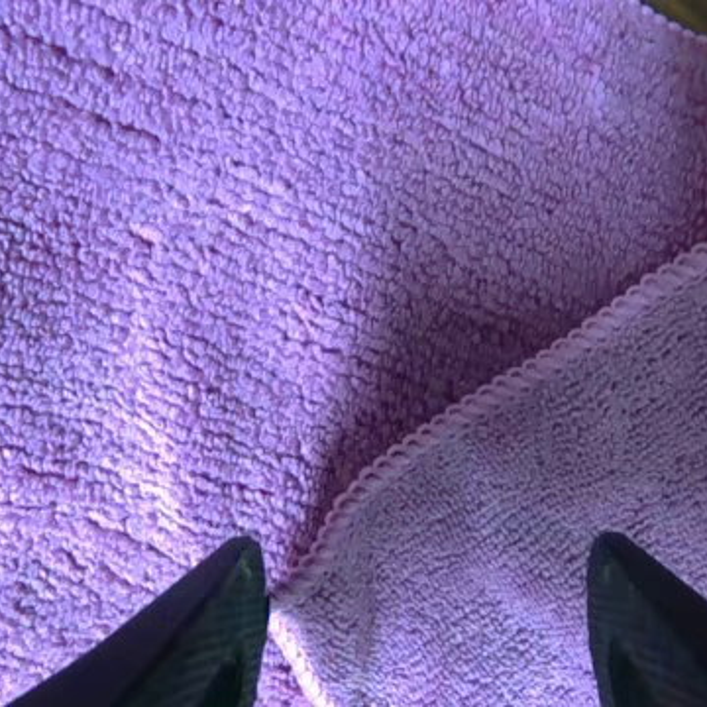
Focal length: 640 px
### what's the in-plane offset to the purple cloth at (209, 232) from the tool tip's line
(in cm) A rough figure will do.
Left by 4 cm, up by 4 cm

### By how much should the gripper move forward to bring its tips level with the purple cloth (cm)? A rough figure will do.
4 cm

